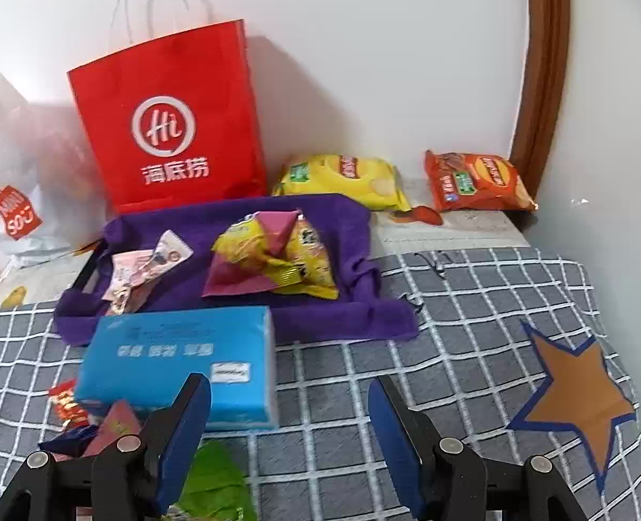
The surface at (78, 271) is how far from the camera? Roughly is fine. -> About 37 centimeters
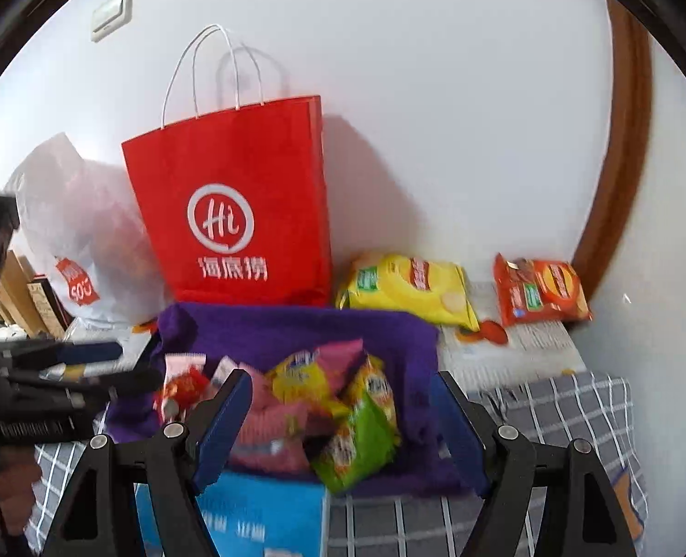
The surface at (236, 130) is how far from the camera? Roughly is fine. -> About 22 centimeters
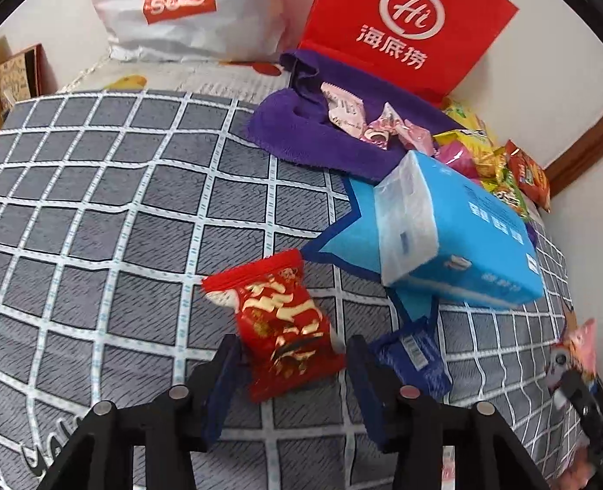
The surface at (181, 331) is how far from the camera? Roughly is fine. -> About 12 centimeters
